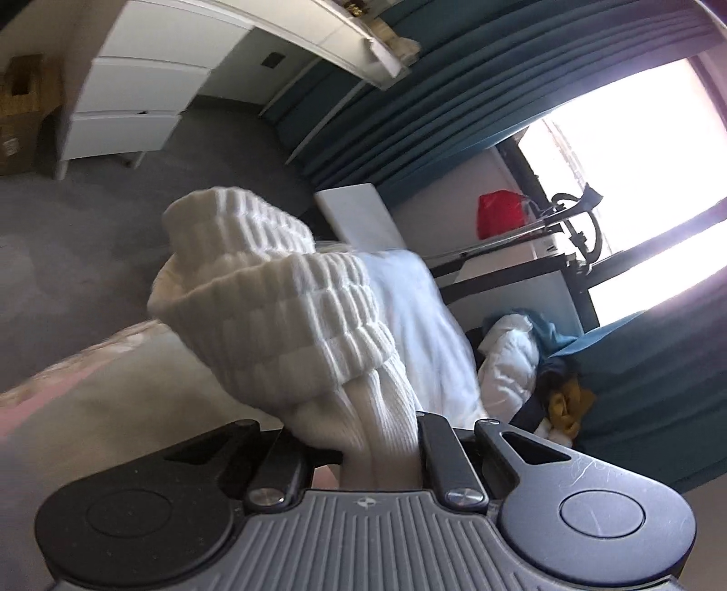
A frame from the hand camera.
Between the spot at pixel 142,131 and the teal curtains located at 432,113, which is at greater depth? teal curtains located at 432,113
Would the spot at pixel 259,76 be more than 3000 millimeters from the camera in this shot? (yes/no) no
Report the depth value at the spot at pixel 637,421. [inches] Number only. 52.4
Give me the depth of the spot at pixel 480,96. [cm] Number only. 124.5
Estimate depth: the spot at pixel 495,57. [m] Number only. 1.180
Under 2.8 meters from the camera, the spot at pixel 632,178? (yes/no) yes
